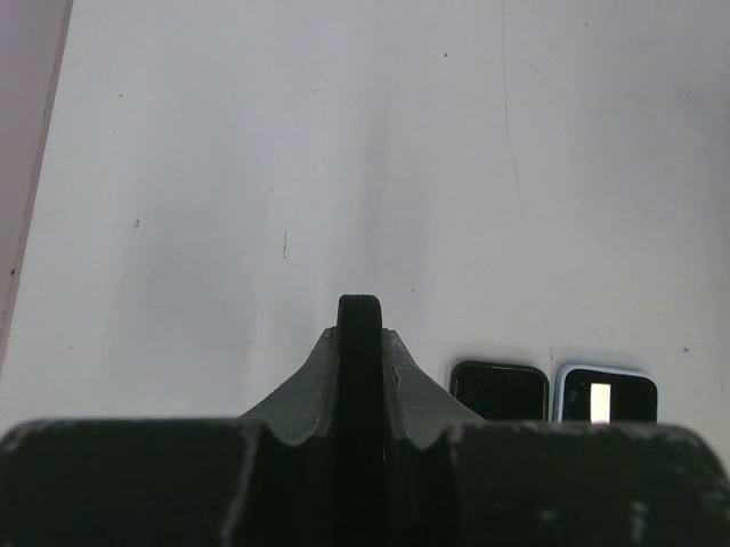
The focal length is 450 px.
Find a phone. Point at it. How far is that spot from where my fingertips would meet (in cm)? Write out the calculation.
Where the fingertips would meet: at (363, 330), depth ≈ 14.9 cm
Phone: at (594, 393), depth ≈ 34.5 cm
Forward = object depth - fingertip depth = 34.5 - 14.9 = 19.6 cm
Right of the fingertips ≈ 17.8 cm
Down from the fingertips ≈ 7.3 cm
Total distance = sqrt(forward^2 + right^2 + down^2) = sqrt(19.6^2 + 17.8^2 + 7.3^2) = 27.5 cm
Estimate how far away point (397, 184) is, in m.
0.391
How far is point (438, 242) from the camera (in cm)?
38.1
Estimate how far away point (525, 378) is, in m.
0.349
